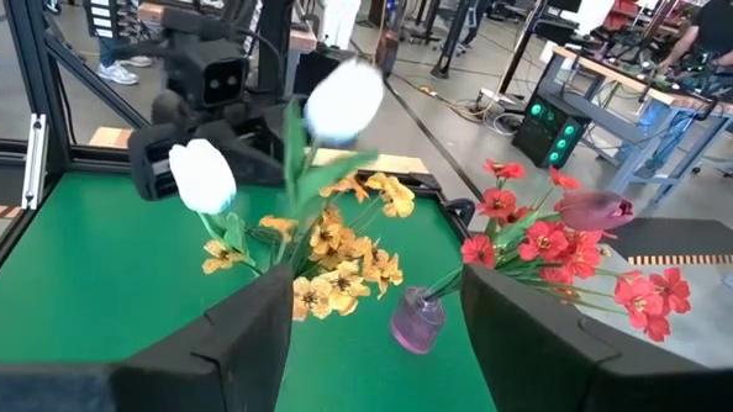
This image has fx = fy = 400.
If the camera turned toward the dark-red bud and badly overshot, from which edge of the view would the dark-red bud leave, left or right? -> Left.
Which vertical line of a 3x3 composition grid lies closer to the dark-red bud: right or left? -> Right.
